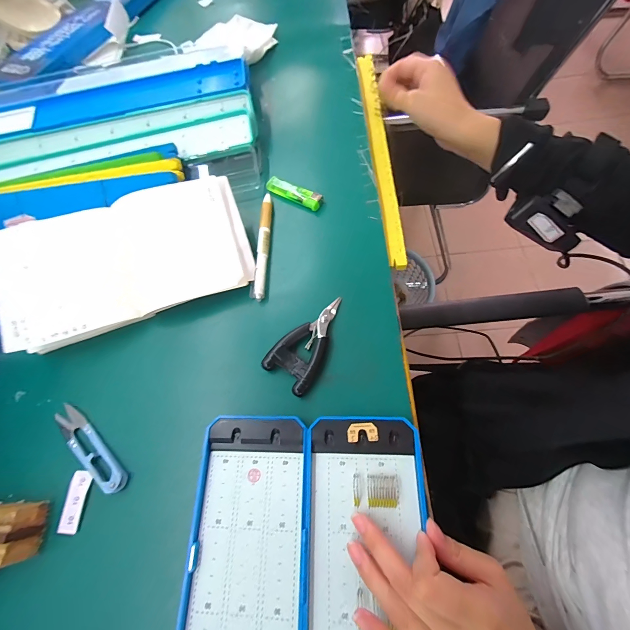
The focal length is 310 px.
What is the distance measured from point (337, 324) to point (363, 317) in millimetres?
27

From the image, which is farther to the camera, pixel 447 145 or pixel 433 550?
pixel 447 145

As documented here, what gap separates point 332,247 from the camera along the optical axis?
33.6 centimetres

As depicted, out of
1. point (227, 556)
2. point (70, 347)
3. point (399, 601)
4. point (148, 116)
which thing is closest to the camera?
point (399, 601)

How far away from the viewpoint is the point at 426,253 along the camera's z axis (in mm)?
1196

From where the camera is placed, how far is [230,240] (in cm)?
32.8

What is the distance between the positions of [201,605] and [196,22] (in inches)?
33.76

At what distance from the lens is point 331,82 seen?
1.559 feet

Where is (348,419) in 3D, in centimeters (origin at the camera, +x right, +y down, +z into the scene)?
(2.8, 8.6, 25.8)

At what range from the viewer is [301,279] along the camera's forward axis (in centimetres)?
33.1

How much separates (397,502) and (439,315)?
0.852 ft

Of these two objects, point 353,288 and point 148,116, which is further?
point 148,116

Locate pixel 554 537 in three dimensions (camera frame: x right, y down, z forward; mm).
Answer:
(209, 194, 273)

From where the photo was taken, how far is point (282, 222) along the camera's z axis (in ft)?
1.194

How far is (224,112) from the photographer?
1.337 ft

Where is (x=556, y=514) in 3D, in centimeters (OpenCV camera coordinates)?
(21.4, 17.7, 27.8)

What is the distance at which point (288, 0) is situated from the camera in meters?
0.572

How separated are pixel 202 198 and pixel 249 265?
0.087 meters

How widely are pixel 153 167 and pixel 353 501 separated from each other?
1.259ft

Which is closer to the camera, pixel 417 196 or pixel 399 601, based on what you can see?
pixel 399 601

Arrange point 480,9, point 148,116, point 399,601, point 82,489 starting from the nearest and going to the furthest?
point 399,601 < point 82,489 < point 148,116 < point 480,9

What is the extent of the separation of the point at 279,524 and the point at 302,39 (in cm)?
69.2

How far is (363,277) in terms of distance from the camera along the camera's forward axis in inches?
12.36
